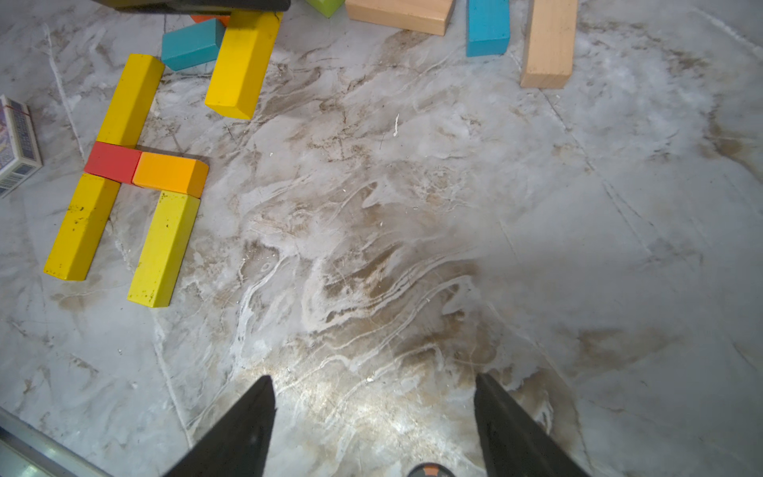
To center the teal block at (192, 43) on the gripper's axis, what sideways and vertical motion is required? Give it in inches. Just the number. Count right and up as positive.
[-7.0, 5.0]
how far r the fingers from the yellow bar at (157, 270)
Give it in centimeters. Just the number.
21.8
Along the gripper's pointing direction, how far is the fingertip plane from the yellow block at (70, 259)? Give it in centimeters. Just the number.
13.8
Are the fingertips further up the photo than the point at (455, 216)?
no
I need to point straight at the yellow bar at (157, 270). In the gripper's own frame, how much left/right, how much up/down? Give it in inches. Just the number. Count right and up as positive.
[-7.1, -1.3]
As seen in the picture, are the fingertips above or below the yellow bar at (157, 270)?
below
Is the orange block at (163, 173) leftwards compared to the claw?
yes
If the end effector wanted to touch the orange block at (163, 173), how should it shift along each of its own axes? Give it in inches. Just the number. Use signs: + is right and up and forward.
[-7.4, 1.2, 6.6]
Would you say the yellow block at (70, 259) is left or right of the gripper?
left
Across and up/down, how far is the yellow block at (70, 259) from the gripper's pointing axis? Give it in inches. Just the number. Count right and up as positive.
[-10.7, -1.3]
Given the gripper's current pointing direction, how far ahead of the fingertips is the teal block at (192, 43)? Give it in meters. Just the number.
0.240
